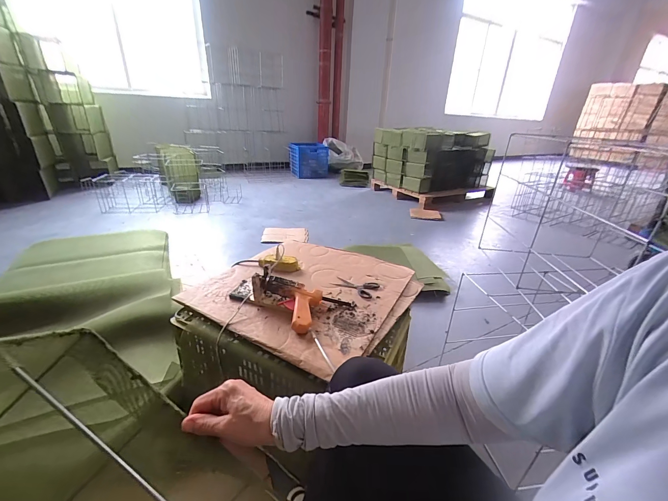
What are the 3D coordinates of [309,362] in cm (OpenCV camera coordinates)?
(-5.1, 23.7, 61.3)

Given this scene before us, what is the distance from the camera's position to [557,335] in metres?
0.25

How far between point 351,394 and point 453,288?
4.362 ft

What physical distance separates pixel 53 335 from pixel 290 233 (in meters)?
1.83

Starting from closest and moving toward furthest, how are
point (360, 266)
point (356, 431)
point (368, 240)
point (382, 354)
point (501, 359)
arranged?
point (501, 359) < point (356, 431) < point (382, 354) < point (360, 266) < point (368, 240)

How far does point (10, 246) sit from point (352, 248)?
2.07 meters

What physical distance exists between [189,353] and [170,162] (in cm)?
212.0

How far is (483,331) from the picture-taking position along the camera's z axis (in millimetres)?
1266

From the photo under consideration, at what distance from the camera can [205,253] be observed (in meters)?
1.77

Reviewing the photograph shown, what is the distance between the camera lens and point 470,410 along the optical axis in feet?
1.04

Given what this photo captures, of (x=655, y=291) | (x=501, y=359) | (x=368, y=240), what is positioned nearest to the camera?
(x=655, y=291)

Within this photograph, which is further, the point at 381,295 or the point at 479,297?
the point at 479,297

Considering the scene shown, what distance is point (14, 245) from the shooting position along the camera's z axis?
1.76m

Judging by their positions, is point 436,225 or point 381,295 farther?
point 436,225

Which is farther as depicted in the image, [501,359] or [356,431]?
[356,431]

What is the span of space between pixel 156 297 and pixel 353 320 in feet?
2.73

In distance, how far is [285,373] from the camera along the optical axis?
635 mm

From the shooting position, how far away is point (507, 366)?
0.28 metres

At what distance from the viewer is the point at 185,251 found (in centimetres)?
174.0

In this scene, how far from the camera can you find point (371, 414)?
0.33 meters

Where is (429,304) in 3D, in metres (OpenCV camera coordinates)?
(0.462, 0.260, 1.407)

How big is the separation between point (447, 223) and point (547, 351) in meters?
2.40

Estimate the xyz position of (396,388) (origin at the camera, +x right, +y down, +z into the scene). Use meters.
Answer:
(0.075, 0.166, 0.349)
